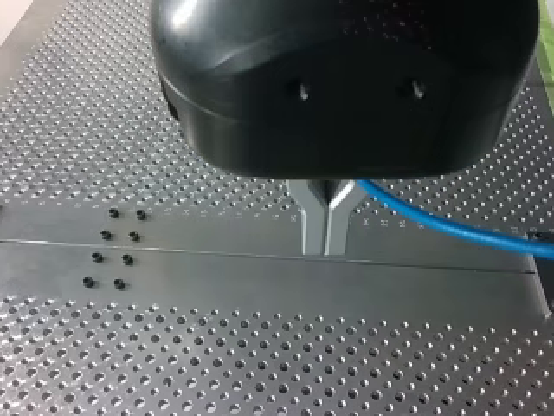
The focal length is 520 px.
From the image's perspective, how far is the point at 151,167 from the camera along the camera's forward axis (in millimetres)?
628

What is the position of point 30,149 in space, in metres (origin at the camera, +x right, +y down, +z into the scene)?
(-0.299, -0.070, 0.647)

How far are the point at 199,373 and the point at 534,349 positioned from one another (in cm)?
30.2

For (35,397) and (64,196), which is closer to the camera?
(35,397)

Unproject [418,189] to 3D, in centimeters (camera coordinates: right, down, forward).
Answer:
(16.2, -2.1, 60.4)

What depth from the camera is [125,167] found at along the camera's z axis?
62.8 cm

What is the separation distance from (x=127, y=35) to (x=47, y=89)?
0.523 feet

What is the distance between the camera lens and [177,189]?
0.605 meters

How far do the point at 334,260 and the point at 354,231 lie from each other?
1.82 inches

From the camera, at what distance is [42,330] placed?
19.12 inches

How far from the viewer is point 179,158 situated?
2.096 feet

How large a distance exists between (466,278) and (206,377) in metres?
0.272

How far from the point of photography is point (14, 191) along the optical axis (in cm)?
60.1

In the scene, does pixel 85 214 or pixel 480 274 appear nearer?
pixel 480 274

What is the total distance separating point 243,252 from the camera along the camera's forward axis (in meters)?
0.546

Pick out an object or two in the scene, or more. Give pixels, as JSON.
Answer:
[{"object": "blue cable", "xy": [464, 233]}]

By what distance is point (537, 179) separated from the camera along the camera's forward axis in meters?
0.616

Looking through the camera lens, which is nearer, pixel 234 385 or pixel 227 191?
pixel 234 385
